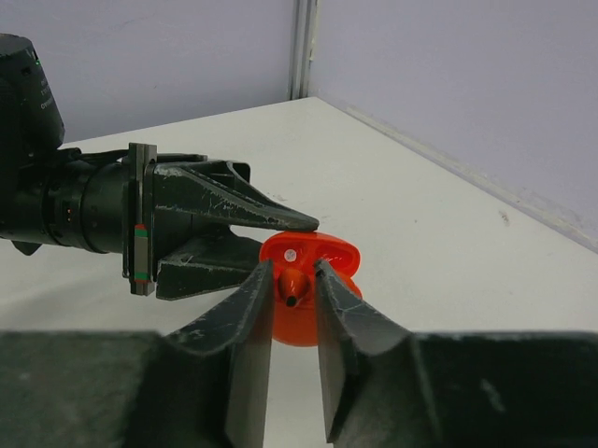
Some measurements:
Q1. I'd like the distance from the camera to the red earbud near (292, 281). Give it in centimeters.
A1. 16.1 cm

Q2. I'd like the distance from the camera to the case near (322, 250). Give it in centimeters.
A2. 17.0 cm

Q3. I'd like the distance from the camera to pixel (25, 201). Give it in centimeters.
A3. 20.3 cm

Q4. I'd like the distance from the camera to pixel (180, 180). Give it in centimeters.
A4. 17.1 cm

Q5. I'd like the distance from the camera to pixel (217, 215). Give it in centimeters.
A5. 17.2 cm

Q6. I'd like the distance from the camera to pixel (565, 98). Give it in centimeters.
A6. 40.5 cm

